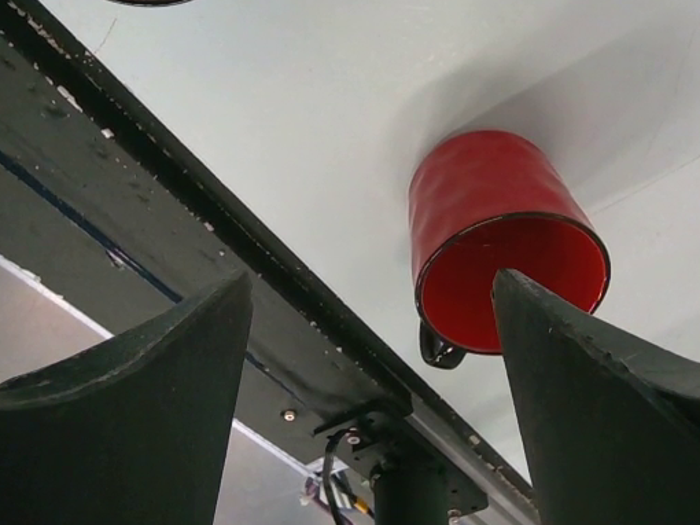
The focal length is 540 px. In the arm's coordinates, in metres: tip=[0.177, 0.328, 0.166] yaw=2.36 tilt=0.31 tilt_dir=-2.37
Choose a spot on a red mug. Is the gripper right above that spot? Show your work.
Red mug: pixel (493, 209)
Spot straight below the gripper: (372, 89)
Offset right in the image ~ 0.052 m
Offset up in the image ~ -0.025 m
Image right, in the arm's axes = (cos(yaw), sin(yaw)) = (cos(2.36), sin(2.36)) = (-0.710, 0.704)
Image up, in the arm's axes = (-sin(yaw), cos(yaw)) = (-0.704, -0.710)
Move = offset right * image right + offset up * image up = 0.052 * (-0.710, 0.704) + (-0.025) * (-0.704, -0.710) = (-0.019, 0.054) m
Target = tip + move = (0.177, 0.328) + (-0.019, 0.054) = (0.158, 0.382) m
Distance to move = sqrt((-0.019)**2 + 0.054**2) = 0.057 m
Lined up (within 0.02 m)? 0.057 >= 0.02, so no
